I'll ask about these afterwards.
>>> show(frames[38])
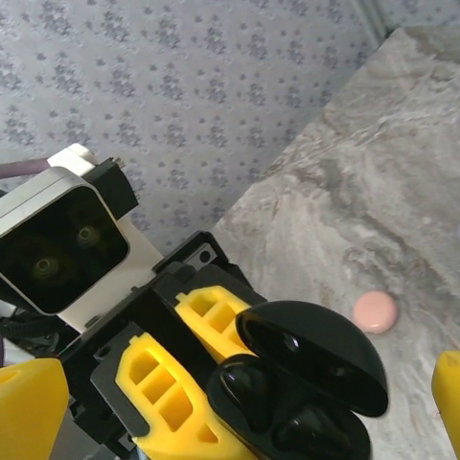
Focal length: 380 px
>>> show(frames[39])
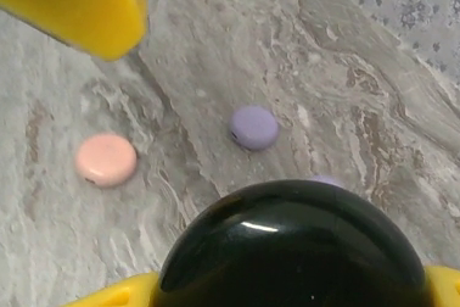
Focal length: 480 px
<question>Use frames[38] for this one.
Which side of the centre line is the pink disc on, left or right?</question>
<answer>right</answer>
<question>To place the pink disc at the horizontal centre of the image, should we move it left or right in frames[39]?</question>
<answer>right</answer>
